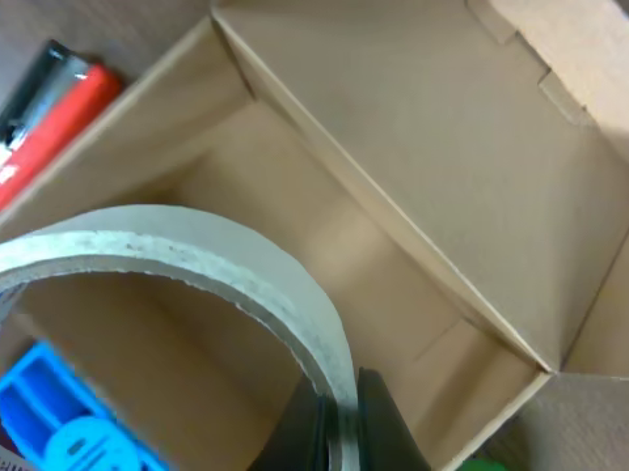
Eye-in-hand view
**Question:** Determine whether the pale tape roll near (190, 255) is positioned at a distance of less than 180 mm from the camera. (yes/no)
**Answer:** Yes

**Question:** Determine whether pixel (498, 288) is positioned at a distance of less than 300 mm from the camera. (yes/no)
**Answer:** Yes

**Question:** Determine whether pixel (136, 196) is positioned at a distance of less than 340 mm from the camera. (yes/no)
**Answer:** Yes

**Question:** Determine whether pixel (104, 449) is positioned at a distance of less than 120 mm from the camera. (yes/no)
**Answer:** No

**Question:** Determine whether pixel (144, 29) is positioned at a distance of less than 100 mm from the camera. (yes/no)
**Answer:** No

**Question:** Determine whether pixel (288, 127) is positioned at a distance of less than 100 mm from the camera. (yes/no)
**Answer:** No

